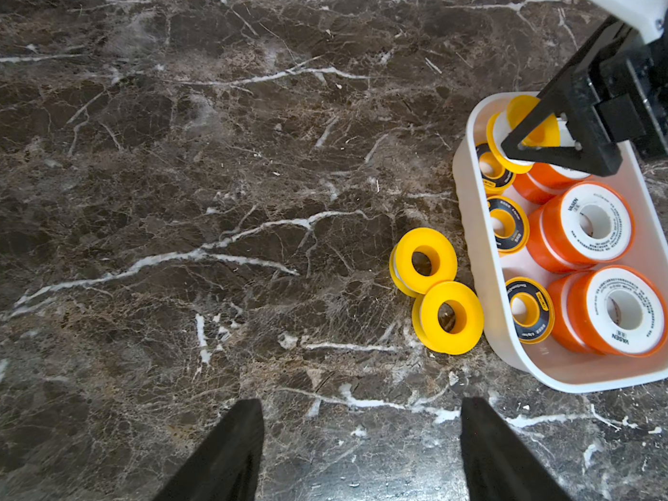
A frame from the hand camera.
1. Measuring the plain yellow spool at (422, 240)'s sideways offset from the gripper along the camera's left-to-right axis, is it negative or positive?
positive
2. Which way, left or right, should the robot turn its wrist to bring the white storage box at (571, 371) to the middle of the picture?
right
